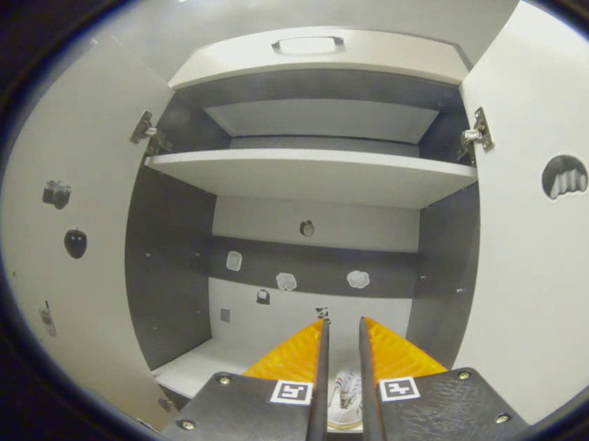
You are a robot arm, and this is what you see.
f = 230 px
* **distant one of the point at column 307, row 333, the shelf at column 197, row 365:** The shelf at column 197, row 365
* **measured distance the shelf at column 197, row 365 to the point at column 335, row 64:** 662 mm
* **closer to viewer the point at column 370, row 147 vs the point at column 335, row 64:** The point at column 335, row 64
* **depth at the point at column 398, row 317:** 416 mm
* **the point at column 495, row 276/the point at column 449, row 206 closer to camera:** The point at column 495, row 276
* **the point at column 486, row 359 camera depth:** 116 mm
